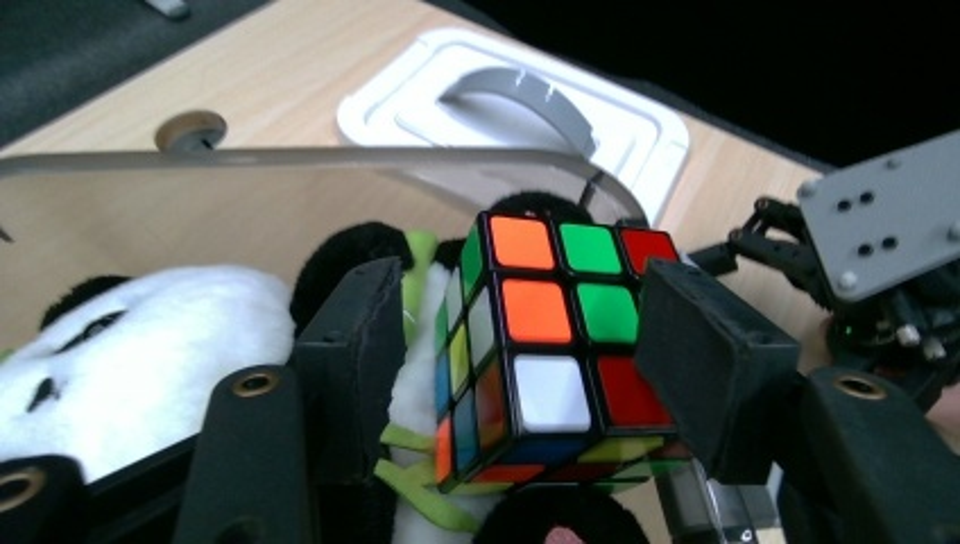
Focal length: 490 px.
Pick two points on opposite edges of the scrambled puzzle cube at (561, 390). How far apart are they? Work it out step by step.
Actual size ≈ 6.7 cm
Edge pixels: (561, 223), (561, 481)
Apparent size = 481 - 223 = 258 px
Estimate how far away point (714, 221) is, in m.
0.339
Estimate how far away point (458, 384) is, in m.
0.129
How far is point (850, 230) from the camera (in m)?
0.181
